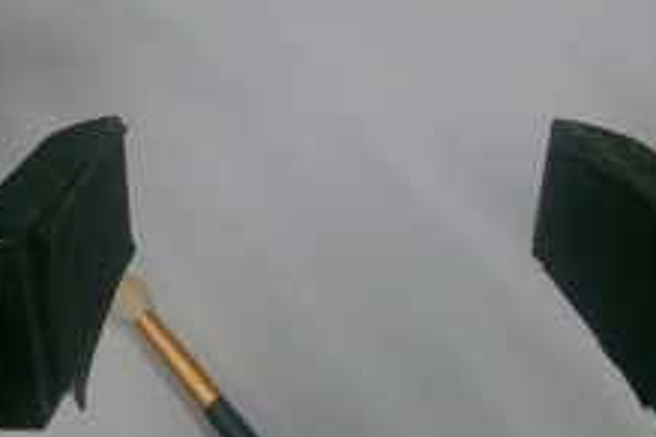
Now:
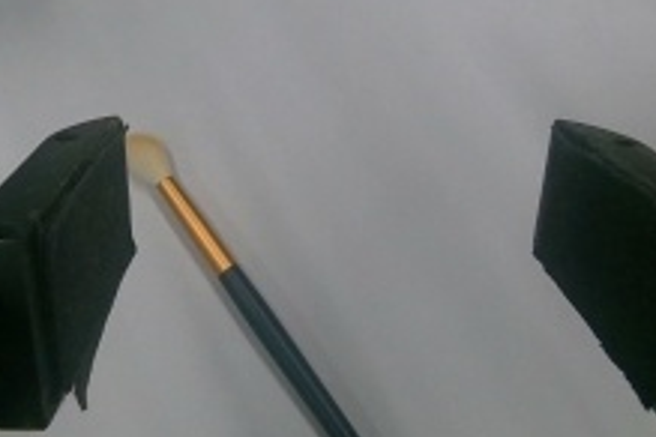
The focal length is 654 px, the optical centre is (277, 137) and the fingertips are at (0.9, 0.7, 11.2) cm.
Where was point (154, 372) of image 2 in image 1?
out of view
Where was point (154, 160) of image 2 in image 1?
[132, 297]
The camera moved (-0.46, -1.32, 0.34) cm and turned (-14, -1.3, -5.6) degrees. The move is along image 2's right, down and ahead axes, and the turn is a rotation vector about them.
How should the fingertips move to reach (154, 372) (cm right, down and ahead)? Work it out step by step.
In image 1: out of view, so can't triangulate
Depth ≈ 18.7 cm
Right of the camera = (x − centre x) × depth ÷ focal length = (154 − 277) × 18.7 ÷ 654 = -3.5 cm
Down from the camera = (y − centre y) × depth ÷ focal length = (372 − 137) × 18.7 ÷ 654 = 6.7 cm
From the fingertips = (right, down, depth) − fingertips = (-3.5, 6.7, 18.7) − (0.9, 0.7, 11.2) = (-4.4, 6.0, 7.5) cm
Would closing now pinch that exact spot? no
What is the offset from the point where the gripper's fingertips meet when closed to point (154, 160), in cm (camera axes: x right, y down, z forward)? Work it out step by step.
In image 1: (132, 297)
Lens distortion: small
Without the rotation = (132, 297) rotated by (14, 1.3, 5.6) degrees = (144, 120)
Disparity in y = 120 − 160 = -40 px
Pixels from centre = 120 − 137 = -17 px
Depth = (focal length × move down − pixels from centre × move ahead) ÷ disparity = (654 × (-1.32) − (-17) × 0.34) ÷ (-40) = (-863.28 − (-5.78)) ÷ (-40) = -857.5 ÷ (-40) = 21.4 cm
Right of the camera = (x − centre x) × depth ÷ focal length = (154 − 277) × 21.4 ÷ 654 = -4.0 cm
Down from the camera = (y − centre y) × depth ÷ focal length = (160 − 137) × 21.4 ÷ 654 = 0.8 cm
From the fingertips = (right, down, depth) − fingertips = (-4.0, 0.8, 21.4) − (0.9, 0.7, 11.2) = (-4.9, 0.1, 10.2) cm
Would closing now pinch that exact spot? no
